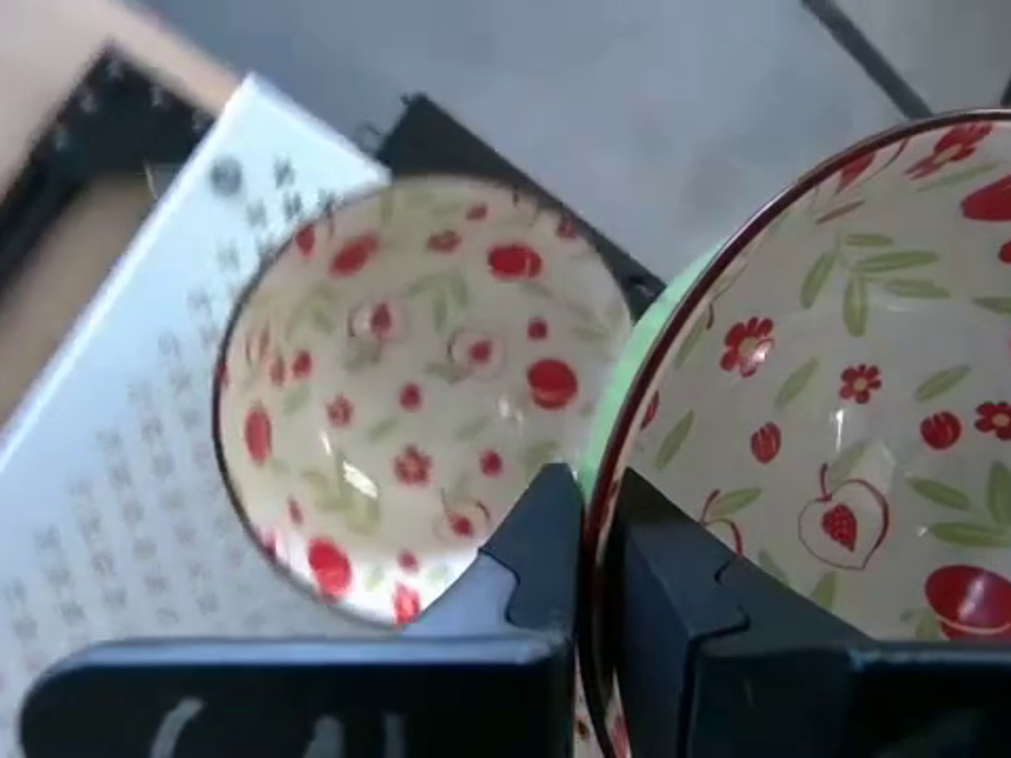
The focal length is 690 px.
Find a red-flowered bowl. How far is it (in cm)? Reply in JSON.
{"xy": [413, 380], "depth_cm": 20.8}
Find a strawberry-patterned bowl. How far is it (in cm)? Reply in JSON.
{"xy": [910, 401], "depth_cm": 14.3}
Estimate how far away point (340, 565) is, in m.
0.18
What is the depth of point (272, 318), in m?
0.17
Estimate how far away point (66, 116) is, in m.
0.30
